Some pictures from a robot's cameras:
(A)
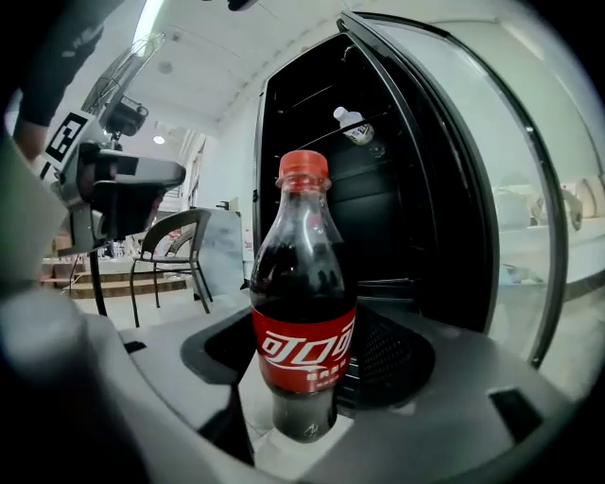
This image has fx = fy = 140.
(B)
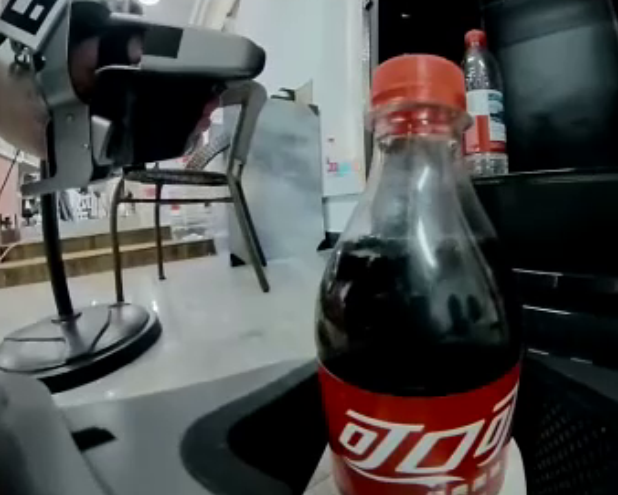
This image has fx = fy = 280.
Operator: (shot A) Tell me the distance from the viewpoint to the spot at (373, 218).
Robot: 0.471 meters.
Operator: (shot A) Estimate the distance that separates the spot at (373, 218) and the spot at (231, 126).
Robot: 2.851 meters.
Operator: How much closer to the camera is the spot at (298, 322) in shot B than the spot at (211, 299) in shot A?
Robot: 0.373 meters.
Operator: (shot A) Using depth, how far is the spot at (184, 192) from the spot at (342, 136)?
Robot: 8.487 meters.
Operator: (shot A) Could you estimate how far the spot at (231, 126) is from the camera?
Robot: 1.939 meters.
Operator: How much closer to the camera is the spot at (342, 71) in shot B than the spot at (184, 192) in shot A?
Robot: 4.328 meters.
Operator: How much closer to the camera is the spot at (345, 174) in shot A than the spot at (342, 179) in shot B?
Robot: 0.908 meters.
